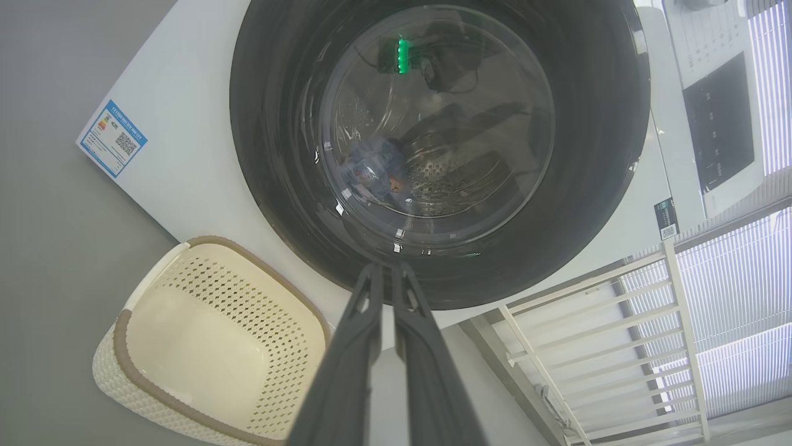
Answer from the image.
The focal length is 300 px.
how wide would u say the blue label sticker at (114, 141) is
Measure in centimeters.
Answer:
Somewhere near 6.7 cm.
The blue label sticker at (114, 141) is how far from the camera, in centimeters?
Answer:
41.5 cm from the camera.
